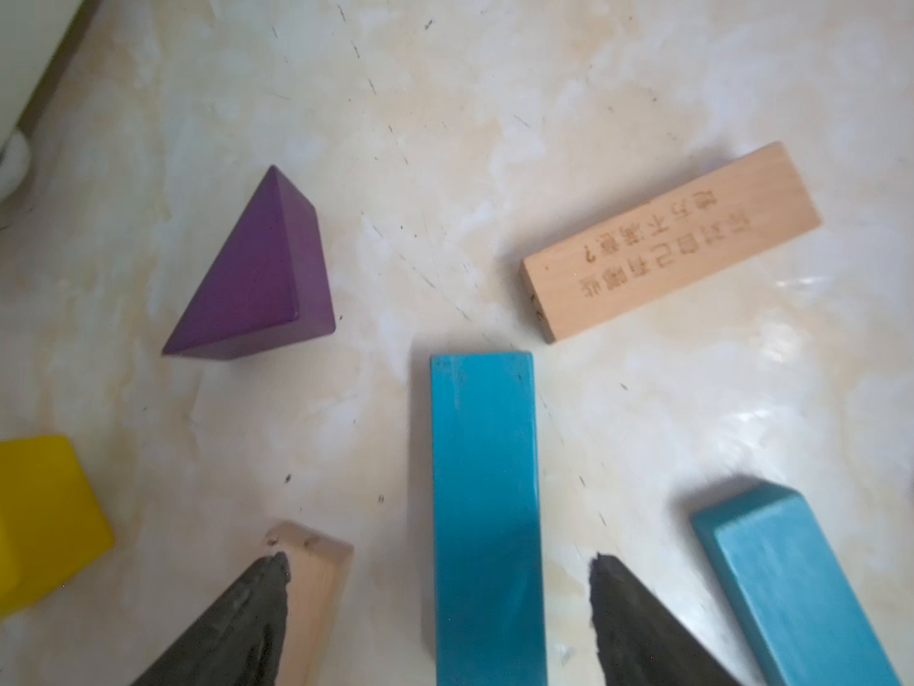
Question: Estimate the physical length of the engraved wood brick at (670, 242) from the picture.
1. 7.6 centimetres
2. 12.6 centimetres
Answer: 1

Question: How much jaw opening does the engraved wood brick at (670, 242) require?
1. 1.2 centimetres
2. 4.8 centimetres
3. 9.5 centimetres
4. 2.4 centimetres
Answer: 4

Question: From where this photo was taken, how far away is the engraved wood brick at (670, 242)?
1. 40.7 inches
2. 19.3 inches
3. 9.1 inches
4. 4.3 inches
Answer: 4

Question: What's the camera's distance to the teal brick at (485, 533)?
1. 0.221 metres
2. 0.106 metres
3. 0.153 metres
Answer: 2

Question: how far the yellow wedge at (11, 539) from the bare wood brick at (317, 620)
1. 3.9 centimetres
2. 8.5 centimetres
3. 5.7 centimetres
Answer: 2

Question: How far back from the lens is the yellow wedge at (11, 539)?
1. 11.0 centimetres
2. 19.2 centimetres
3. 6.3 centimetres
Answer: 1

